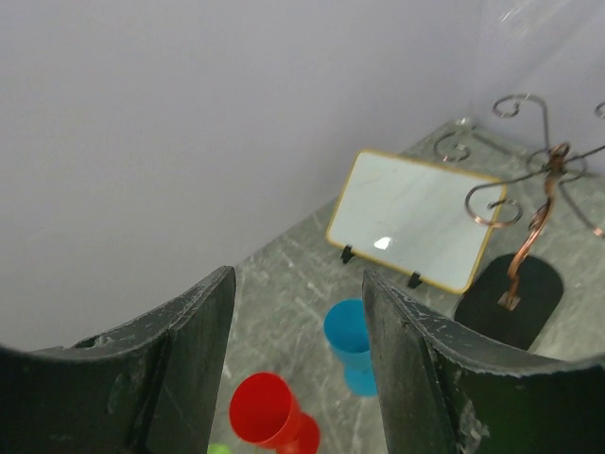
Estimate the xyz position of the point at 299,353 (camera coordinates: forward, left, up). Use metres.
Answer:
(0.667, 0.004, -0.223)

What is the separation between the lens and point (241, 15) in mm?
568

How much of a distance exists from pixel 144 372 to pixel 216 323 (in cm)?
5.4

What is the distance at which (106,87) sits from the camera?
1.705 feet

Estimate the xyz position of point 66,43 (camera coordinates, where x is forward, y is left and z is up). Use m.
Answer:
(0.470, 0.301, 0.239)

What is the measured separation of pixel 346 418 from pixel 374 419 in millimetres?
44

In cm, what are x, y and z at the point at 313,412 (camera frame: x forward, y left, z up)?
(59.2, -1.9, -29.5)

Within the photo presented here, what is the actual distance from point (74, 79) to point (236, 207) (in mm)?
356

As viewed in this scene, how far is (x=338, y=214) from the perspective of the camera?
784 mm

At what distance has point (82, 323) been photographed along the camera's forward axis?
27.65 inches

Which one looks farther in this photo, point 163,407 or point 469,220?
point 469,220

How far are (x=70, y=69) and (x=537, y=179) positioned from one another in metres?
0.886

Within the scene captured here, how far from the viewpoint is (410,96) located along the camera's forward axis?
866 mm

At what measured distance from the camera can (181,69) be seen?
1.843ft

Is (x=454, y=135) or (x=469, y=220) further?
(x=454, y=135)

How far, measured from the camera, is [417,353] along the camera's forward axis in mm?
84

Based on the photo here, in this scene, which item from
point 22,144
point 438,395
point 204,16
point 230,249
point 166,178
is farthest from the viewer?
point 230,249

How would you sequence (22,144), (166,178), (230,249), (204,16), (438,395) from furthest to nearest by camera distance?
(230,249)
(166,178)
(204,16)
(22,144)
(438,395)

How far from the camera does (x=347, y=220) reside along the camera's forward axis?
772 mm

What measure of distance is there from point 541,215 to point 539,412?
1.701ft

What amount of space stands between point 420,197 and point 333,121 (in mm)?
243

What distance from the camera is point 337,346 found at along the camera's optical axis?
532mm

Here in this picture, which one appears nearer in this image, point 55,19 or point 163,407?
point 163,407
